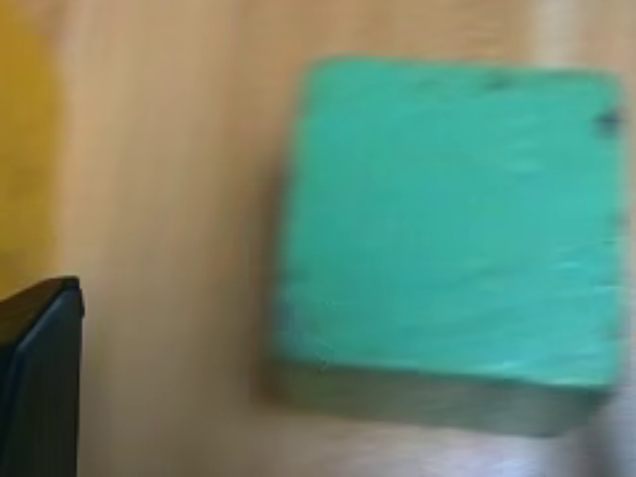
[request] Left or right: in which direction does the green block located at (x=451, y=247) need to move to be horizontally centred, with the camera kept still?
[reply] Left.
[request] From this view, does the green block located at (x=451, y=247) appear wider than 3 inches?
[reply] No.
